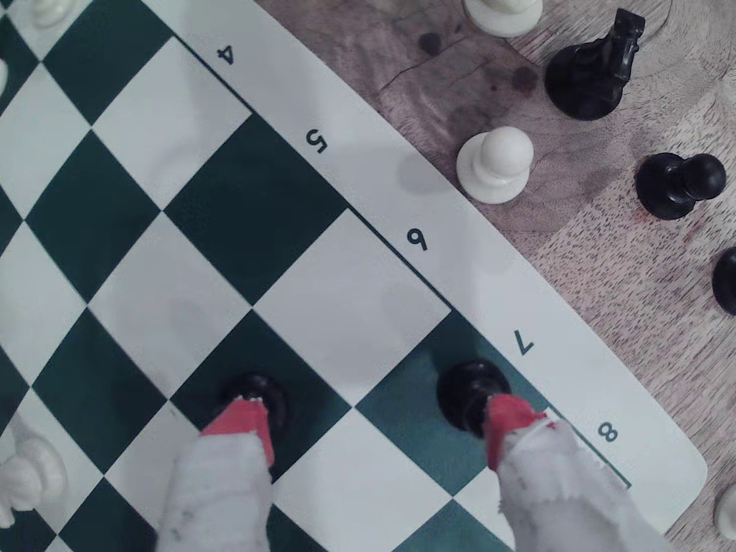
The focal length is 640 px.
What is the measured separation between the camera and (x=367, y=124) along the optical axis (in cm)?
16.0

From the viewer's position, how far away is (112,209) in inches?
6.45

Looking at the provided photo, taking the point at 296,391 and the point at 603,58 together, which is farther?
the point at 296,391

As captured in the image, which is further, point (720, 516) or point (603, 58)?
point (720, 516)

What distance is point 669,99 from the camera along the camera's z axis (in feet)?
0.51

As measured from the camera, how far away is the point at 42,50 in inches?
6.45

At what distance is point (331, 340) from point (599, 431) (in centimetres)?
7.6

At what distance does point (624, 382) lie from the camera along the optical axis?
0.16 metres

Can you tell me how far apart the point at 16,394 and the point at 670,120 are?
0.22 meters

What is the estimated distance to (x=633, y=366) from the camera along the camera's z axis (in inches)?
6.23

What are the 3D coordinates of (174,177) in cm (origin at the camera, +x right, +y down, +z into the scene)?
(-5.4, -2.7, 16.3)

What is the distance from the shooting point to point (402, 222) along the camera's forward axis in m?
0.16

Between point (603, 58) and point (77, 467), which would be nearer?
point (603, 58)

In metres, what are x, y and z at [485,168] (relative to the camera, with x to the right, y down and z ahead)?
(0.028, -0.026, 0.148)

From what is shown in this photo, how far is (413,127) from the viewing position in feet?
0.53

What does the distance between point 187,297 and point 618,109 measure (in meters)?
0.13

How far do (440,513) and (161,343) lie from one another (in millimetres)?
89

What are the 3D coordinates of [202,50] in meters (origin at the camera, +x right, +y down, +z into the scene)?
(-0.048, -0.064, 0.161)

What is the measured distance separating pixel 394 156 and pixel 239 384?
0.07 metres

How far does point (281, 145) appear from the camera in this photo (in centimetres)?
16.1

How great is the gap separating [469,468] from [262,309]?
6.8 centimetres
